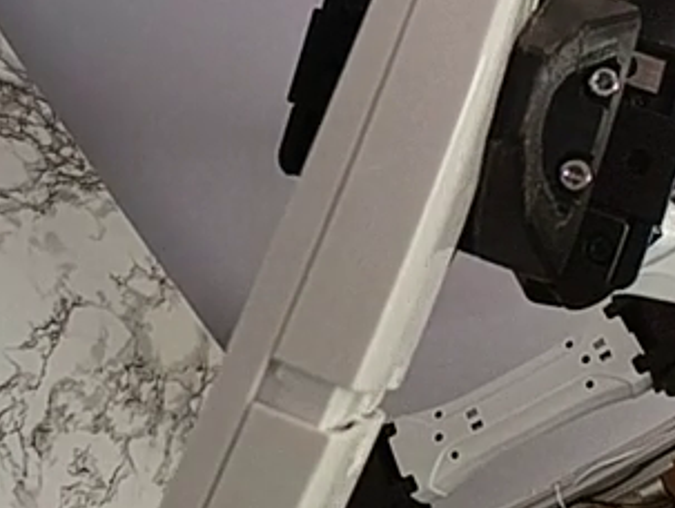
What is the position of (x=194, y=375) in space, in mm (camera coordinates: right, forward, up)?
(-127, 669, -111)

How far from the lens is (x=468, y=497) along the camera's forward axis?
2.753ft

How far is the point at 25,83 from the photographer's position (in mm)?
659

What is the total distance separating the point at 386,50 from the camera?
0.271 feet

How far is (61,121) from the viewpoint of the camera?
2.404ft

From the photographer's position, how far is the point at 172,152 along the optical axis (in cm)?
73.7

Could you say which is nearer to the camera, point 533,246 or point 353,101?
point 353,101

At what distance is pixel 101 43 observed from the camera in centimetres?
70.9

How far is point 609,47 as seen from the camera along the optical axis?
152mm

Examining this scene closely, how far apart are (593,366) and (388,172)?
475mm

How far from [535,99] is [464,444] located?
459mm

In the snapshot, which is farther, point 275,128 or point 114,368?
point 275,128

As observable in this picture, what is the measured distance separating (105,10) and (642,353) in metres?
0.580

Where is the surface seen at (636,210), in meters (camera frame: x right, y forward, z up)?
(0.074, 0.177, 0.009)

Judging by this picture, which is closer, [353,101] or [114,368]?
[353,101]

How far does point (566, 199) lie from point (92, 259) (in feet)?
1.706

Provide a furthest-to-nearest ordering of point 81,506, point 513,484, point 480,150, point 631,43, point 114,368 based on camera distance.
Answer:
point 513,484
point 114,368
point 81,506
point 631,43
point 480,150

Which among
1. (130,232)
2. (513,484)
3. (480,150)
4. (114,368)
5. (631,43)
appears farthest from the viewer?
(513,484)

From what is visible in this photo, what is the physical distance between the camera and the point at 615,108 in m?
0.163

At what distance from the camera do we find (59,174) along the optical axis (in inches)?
24.92

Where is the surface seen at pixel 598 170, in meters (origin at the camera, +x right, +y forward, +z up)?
(0.064, 0.177, 0.019)

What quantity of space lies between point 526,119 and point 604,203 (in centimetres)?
7.7
